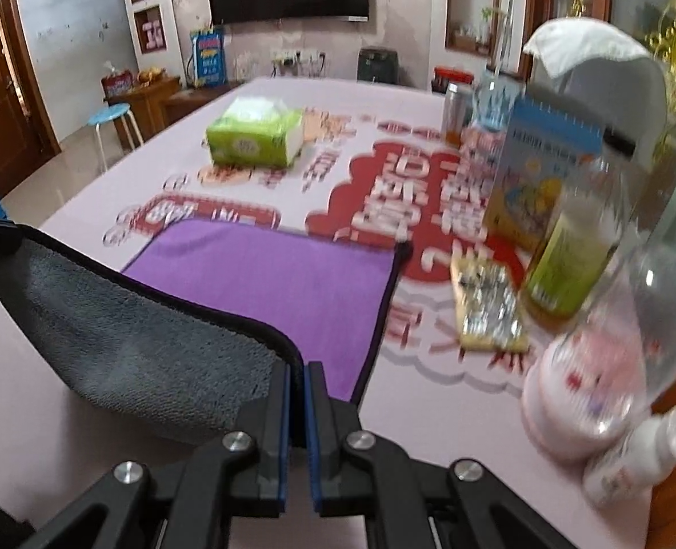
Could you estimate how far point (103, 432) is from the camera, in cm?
It's roughly 22 cm from the lens.
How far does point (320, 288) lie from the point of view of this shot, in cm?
About 34 cm.
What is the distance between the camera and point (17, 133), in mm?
About 2061 mm from the camera.
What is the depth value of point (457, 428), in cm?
25 cm.
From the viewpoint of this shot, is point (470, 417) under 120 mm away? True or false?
false
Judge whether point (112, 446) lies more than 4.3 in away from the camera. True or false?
true
